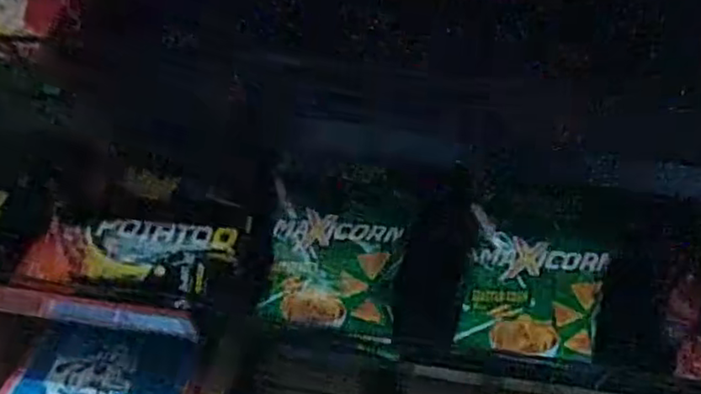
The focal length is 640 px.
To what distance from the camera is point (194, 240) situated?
56.5cm

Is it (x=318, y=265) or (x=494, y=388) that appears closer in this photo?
(x=318, y=265)

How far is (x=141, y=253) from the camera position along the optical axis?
57.1 cm

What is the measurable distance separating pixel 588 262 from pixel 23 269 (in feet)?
1.618

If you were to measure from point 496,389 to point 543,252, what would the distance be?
20.6 cm

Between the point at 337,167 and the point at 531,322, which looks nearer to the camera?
the point at 531,322

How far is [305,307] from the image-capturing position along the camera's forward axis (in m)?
0.550

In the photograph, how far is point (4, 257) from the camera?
0.602m

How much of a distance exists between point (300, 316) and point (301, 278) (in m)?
0.033

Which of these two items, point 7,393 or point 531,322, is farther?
point 7,393

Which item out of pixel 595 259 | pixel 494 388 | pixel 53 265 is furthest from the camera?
pixel 494 388

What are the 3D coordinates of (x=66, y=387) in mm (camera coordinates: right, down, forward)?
(-295, 198, 700)

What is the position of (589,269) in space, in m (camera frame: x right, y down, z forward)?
(0.198, 0.060, 0.518)

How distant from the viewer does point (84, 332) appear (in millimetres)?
741

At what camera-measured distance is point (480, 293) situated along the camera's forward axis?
537 millimetres

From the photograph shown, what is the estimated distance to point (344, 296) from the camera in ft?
1.744

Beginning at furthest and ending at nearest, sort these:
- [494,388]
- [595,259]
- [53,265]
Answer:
[494,388] → [53,265] → [595,259]

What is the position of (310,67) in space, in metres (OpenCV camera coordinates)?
(-0.035, -0.115, 0.573)

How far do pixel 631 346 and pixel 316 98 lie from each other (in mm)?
382

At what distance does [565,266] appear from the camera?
517 mm

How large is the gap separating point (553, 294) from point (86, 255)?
1.300 ft

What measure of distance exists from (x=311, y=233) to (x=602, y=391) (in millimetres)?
332

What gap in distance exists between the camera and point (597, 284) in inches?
20.51
